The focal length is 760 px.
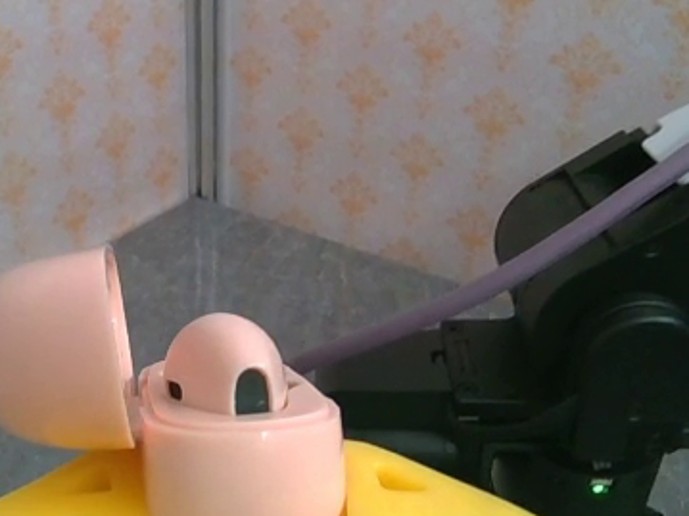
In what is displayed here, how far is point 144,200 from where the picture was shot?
2.842 ft

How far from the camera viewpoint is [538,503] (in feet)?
0.95

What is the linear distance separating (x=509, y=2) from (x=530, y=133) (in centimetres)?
12.3

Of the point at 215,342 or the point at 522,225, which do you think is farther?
the point at 522,225

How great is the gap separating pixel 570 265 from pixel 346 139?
610 mm

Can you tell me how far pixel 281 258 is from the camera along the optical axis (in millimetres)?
792

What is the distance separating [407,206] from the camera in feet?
2.73

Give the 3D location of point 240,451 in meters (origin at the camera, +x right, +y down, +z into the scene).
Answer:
(-0.009, 0.017, 0.066)

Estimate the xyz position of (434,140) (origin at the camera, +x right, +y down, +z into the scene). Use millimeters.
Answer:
(90, -120, 785)

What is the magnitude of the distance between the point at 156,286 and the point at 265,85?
279mm

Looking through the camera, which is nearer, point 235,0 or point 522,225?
point 522,225

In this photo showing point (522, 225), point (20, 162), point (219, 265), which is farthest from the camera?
point (219, 265)

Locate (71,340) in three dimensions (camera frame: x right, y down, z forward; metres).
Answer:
(-0.024, 0.007, 0.066)

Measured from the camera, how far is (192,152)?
912 millimetres

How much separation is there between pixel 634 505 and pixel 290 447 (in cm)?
25.4

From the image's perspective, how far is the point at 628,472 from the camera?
0.899 feet

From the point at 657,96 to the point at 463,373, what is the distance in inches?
19.12

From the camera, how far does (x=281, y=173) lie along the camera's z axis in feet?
2.94

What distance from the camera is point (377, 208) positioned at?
0.85 meters

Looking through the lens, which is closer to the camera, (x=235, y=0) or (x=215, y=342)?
(x=215, y=342)

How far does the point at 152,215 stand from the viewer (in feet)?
2.92

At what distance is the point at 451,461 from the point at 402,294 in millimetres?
466

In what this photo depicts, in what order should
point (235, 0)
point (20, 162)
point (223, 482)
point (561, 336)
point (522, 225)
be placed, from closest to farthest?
1. point (223, 482)
2. point (561, 336)
3. point (522, 225)
4. point (20, 162)
5. point (235, 0)
